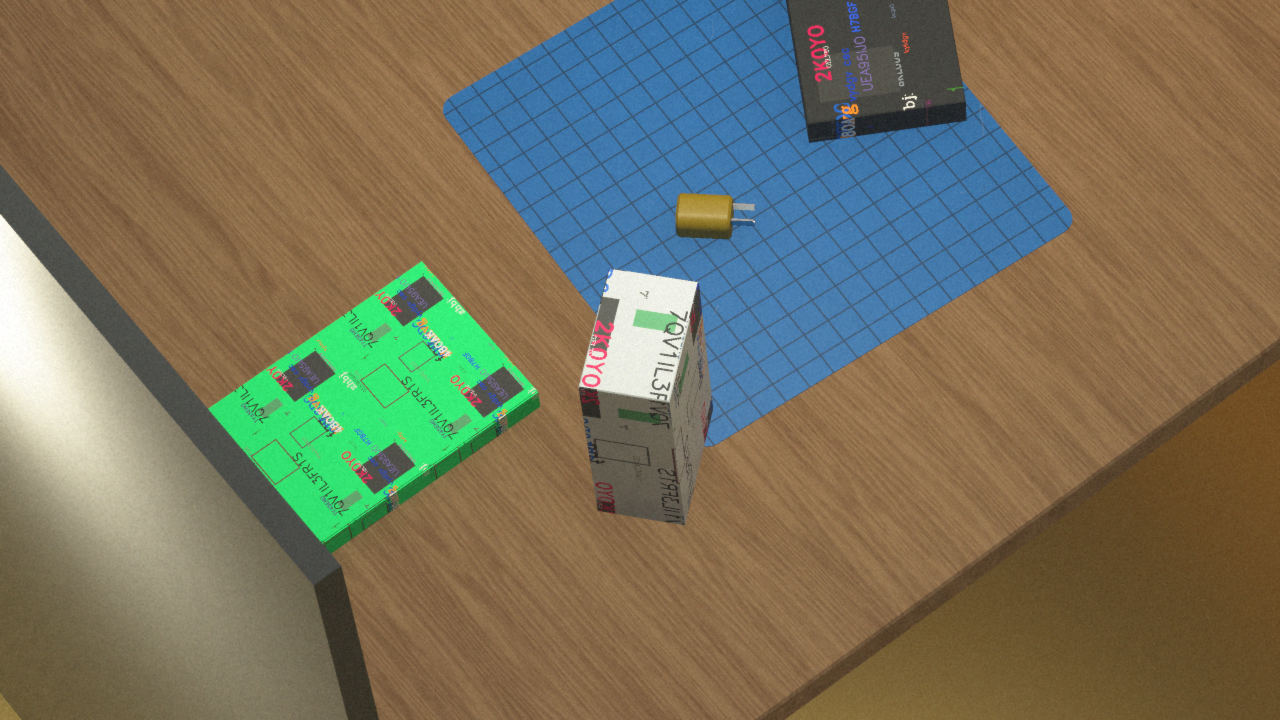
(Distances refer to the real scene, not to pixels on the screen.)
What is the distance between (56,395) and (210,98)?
57.4 cm

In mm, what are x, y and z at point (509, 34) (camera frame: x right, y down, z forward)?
(-96, -239, 4155)

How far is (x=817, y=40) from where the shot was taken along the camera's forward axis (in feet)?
13.457

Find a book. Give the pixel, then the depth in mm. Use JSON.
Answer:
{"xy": [376, 406], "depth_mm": 3985}

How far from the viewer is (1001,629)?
4.619 meters

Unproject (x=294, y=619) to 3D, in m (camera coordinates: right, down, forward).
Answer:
(-0.206, 0.155, 3.386)

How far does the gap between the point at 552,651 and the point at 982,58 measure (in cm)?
56.3

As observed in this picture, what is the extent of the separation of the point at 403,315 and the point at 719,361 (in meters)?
0.227

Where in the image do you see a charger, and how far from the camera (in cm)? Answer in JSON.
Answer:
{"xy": [708, 216], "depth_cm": 403.7}

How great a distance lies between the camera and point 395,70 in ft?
13.604

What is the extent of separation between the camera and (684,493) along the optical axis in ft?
12.861

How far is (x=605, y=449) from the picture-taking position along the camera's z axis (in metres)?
3.871

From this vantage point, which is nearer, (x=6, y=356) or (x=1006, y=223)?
(x=6, y=356)

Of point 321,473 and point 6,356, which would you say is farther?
point 321,473

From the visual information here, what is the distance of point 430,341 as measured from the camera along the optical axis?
400.8 cm

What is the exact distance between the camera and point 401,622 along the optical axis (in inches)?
154.53

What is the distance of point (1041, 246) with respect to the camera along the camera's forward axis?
4.038 m

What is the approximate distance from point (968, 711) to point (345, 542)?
2.629 feet
